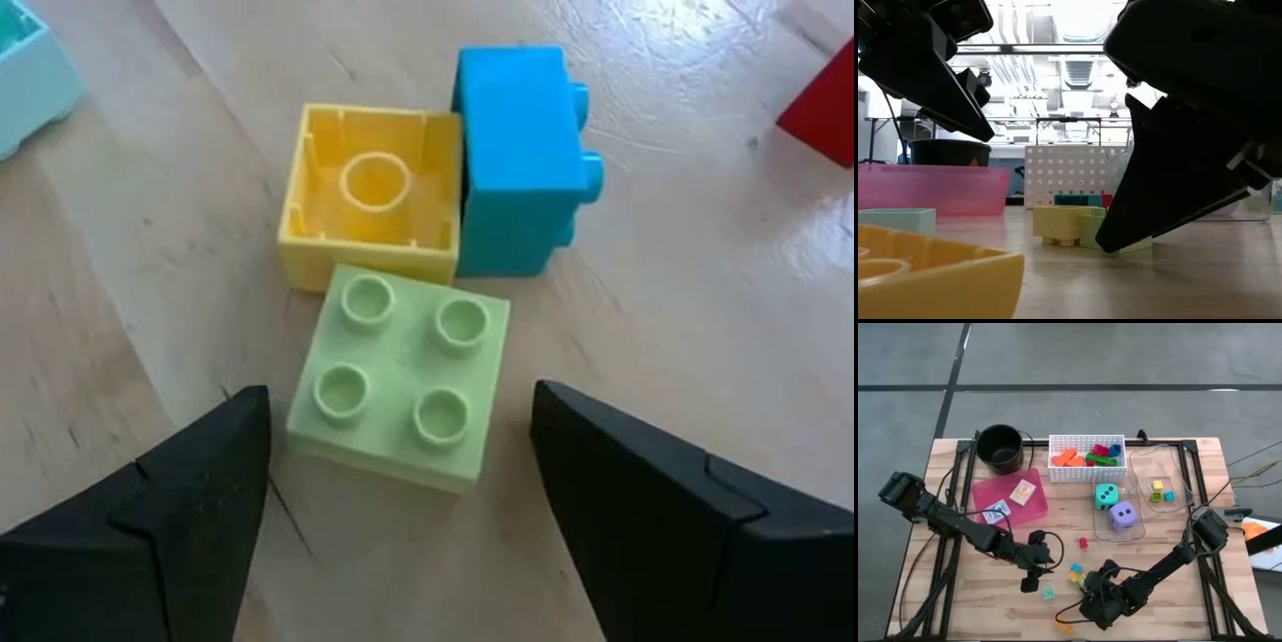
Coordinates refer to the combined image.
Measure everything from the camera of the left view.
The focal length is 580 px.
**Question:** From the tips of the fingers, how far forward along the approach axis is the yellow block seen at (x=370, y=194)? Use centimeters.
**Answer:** About 2 centimeters

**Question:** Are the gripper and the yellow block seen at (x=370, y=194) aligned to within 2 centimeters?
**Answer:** Nope

